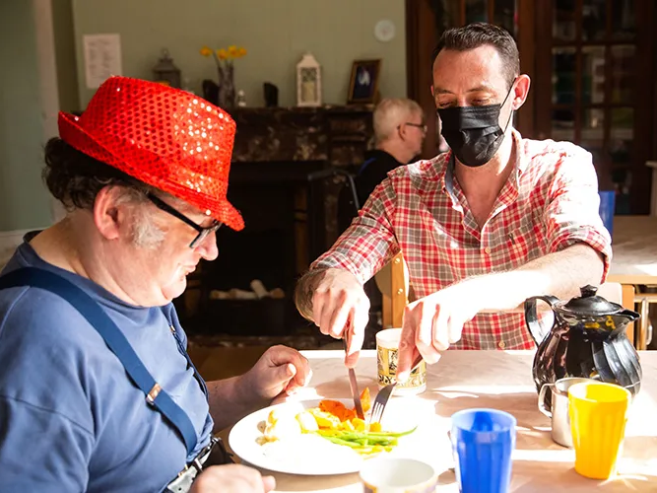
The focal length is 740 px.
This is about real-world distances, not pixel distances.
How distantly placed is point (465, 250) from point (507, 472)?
950mm

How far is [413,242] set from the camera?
6.24 ft

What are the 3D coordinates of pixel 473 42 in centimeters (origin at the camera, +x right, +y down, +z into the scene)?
(34, -48, 174)

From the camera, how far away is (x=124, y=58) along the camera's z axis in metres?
4.78

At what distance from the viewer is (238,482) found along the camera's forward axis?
0.97 meters

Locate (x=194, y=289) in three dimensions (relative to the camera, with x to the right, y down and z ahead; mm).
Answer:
(-875, 280, 4817)

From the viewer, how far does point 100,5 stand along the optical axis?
4.73 meters

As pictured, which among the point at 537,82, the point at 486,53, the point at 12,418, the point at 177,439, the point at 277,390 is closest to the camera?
the point at 12,418

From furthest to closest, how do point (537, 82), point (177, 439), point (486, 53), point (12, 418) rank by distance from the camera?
point (537, 82) → point (486, 53) → point (177, 439) → point (12, 418)

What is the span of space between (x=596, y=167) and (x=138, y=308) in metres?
4.00

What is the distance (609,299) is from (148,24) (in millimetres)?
3836

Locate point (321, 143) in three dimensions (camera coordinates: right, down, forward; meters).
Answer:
(-0.04, -0.65, 4.63)

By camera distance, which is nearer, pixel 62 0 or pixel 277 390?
pixel 277 390

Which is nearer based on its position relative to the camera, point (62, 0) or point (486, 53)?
point (486, 53)

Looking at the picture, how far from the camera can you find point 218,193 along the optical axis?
1.02m

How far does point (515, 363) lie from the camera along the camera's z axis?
4.89ft

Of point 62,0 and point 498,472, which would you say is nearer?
point 498,472

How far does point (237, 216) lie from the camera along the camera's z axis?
1.07 m

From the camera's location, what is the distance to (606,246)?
5.02 feet

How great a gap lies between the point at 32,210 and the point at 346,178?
2436mm

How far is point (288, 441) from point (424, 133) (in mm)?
3026

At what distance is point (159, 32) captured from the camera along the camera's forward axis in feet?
15.4

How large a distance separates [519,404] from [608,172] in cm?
360
